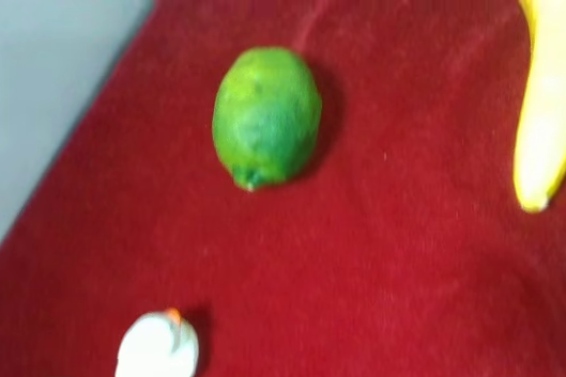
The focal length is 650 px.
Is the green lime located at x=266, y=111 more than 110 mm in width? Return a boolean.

false

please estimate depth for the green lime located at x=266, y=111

35.9 cm

